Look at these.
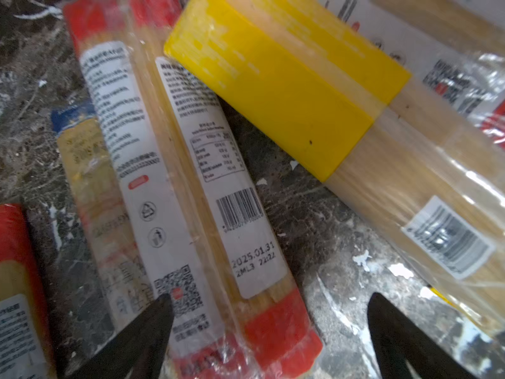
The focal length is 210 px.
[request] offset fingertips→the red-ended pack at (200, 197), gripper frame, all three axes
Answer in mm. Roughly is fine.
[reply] left 40, up 22, forward 53
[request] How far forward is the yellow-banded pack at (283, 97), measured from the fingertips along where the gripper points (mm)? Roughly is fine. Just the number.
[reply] 79
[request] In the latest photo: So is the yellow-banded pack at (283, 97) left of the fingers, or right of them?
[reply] right
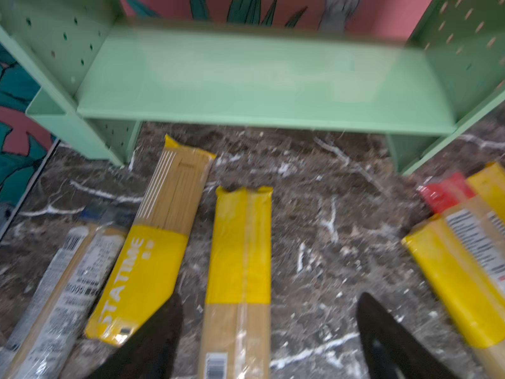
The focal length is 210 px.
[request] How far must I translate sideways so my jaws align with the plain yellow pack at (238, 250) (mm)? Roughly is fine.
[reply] left 38
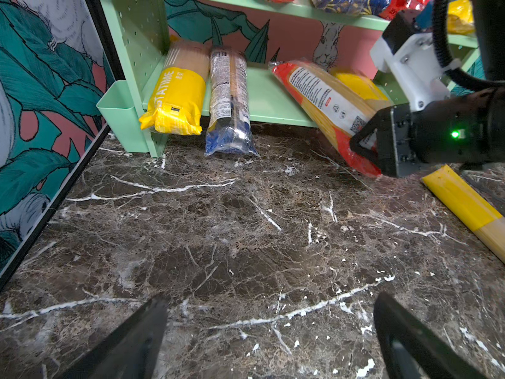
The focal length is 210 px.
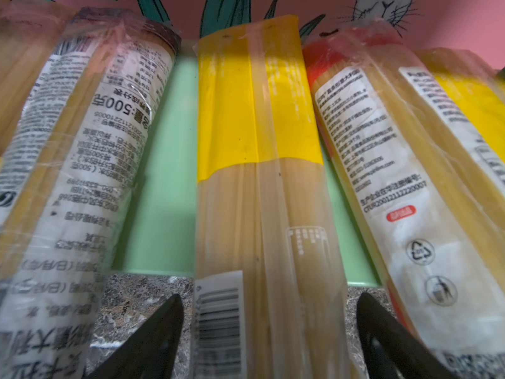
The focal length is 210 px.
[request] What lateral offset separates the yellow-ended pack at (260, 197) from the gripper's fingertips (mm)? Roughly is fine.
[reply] left 3
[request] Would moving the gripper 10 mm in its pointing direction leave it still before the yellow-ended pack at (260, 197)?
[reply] yes
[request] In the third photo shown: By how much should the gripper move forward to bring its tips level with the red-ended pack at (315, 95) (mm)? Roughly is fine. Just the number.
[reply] 316
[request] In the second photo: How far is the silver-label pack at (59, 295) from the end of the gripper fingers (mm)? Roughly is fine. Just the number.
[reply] 292
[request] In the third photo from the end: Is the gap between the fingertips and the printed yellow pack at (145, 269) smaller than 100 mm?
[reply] no
